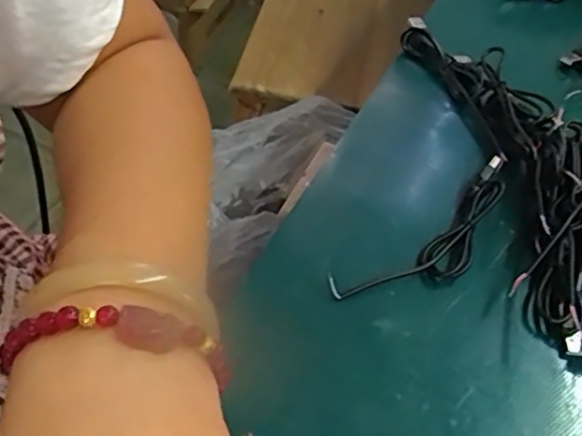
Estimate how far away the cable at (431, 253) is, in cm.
34.5
